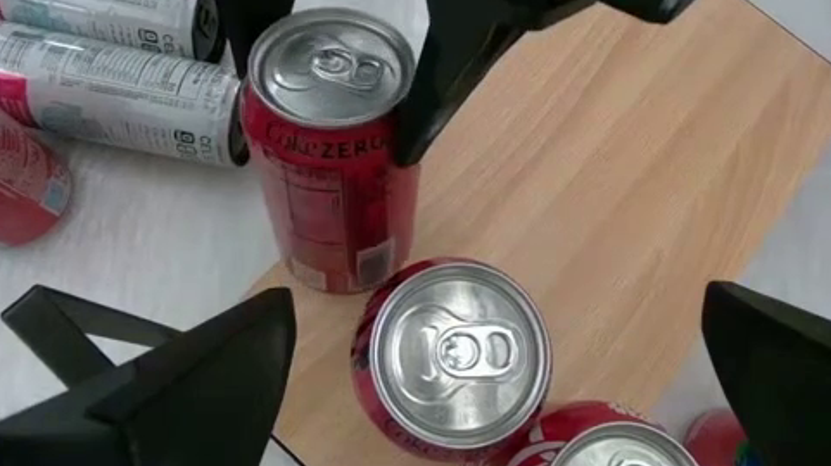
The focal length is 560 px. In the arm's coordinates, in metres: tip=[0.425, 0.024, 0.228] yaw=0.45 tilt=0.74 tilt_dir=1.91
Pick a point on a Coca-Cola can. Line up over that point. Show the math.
Coca-Cola can: pixel (451, 339)
Where the gripper would land: (459, 365)
Gap right in the picture ≈ -0.002 m
Gap up in the picture ≈ 0.008 m
Picture right, in the arm's axes = (cos(yaw), sin(yaw)) = (cos(0.45), sin(0.45)) = (0.900, 0.435)
Picture up, in the arm's axes = (-sin(yaw), cos(yaw)) = (-0.435, 0.900)
Move = gap right × picture right + gap up × picture up = -0.002 × (0.900, 0.435) + 0.008 × (-0.435, 0.900) = (-0.005, 0.006) m
New position = tip + move = (0.425, 0.024) + (-0.005, 0.006) = (0.420, 0.030) m
Distance to move = √((-0.005)² + 0.006²) = 0.008 m
Lined up to begin with (within 0.02 m)? 0.008 < 0.02, so yes
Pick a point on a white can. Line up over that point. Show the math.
White can: pixel (125, 97)
Where the gripper would land: (459, 365)
Gap right in the picture ≈ -0.165 m
Gap up in the picture ≈ 0.148 m
Picture right, in the arm's axes = (cos(yaw), sin(yaw)) = (cos(0.45), sin(0.45)) = (0.900, 0.435)
Picture up, in the arm's axes = (-sin(yaw), cos(yaw)) = (-0.435, 0.900)
Move = gap right × picture right + gap up × picture up = -0.165 × (0.900, 0.435) + 0.148 × (-0.435, 0.900) = (-0.213, 0.061) m
New position = tip + move = (0.425, 0.024) + (-0.213, 0.061) = (0.212, 0.085) m
Distance to move = √((-0.213)² + 0.061²) = 0.222 m
Lined up to begin with (within 0.02 m)? 0.222 ≥ 0.02, so no
